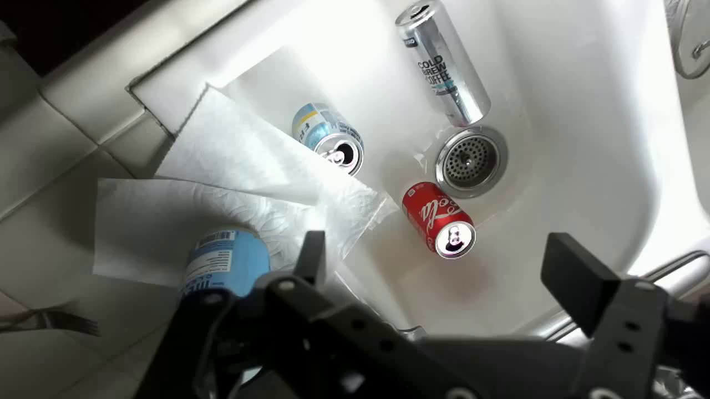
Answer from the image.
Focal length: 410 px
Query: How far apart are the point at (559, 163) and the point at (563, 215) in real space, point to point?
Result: They're about 81 millimetres apart.
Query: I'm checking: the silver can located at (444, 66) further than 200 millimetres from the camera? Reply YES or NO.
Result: YES.
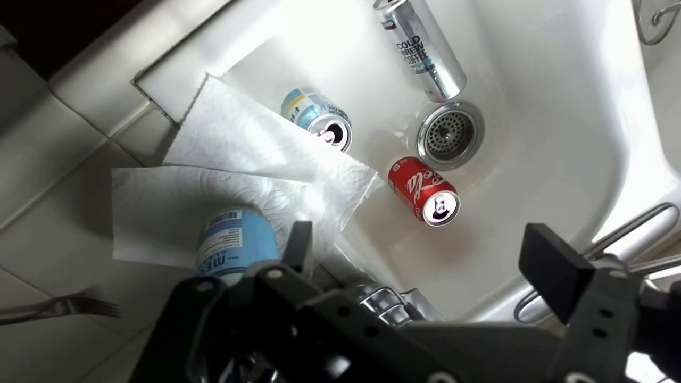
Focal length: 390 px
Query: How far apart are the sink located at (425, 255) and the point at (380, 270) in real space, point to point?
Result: They're about 216 millimetres apart.
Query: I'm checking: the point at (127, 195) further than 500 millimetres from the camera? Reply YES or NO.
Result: NO.
